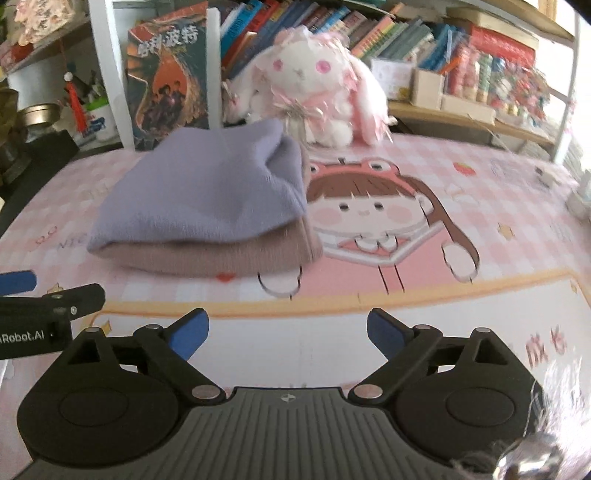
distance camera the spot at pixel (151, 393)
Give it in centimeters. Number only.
5.1
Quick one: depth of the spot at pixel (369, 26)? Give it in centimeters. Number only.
36.0
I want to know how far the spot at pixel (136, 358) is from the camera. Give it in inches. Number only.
3.0
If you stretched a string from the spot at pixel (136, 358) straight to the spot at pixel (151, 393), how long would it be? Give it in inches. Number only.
1.2
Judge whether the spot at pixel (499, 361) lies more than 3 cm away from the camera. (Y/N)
Y
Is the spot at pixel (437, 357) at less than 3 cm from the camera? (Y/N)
N
